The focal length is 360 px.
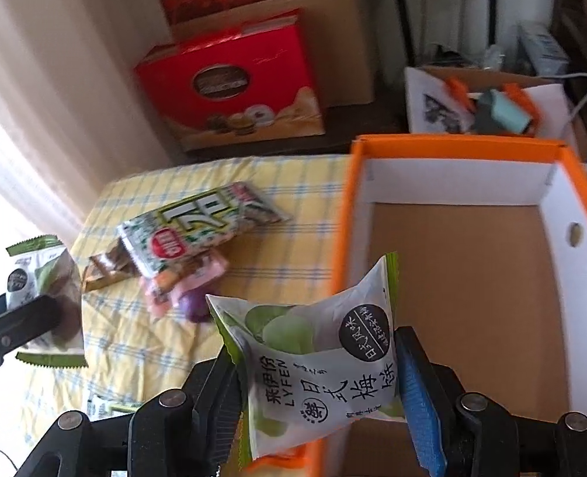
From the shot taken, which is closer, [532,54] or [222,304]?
[222,304]

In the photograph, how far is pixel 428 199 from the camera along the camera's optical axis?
0.968 ft

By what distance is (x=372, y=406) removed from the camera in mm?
98

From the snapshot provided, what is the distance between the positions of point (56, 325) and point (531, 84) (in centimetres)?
82.0

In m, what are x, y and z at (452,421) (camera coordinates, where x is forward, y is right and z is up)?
(0.067, 0.034, -0.041)

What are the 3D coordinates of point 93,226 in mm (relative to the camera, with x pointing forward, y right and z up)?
(432, -270, 16)

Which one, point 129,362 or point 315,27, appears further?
point 315,27

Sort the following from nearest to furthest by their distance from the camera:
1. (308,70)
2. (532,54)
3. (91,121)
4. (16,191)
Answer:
(16,191), (91,121), (308,70), (532,54)

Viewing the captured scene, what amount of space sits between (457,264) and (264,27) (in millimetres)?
482

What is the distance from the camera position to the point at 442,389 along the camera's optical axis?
7.7 cm

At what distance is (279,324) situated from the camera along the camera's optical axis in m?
0.103

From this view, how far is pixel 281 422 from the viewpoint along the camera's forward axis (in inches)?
4.09

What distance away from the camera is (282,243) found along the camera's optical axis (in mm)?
327

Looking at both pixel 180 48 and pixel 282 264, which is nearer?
pixel 282 264

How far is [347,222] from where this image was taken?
226 millimetres

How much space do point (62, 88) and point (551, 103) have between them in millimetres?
849

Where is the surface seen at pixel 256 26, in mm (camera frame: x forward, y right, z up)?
(528, -68, 355)

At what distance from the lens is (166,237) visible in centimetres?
29.3

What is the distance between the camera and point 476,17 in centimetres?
73.7

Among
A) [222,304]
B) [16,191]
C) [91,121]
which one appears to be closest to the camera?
[222,304]

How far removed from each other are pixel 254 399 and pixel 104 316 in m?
0.297

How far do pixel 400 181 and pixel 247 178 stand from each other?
0.170 meters

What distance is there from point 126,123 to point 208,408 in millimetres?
572
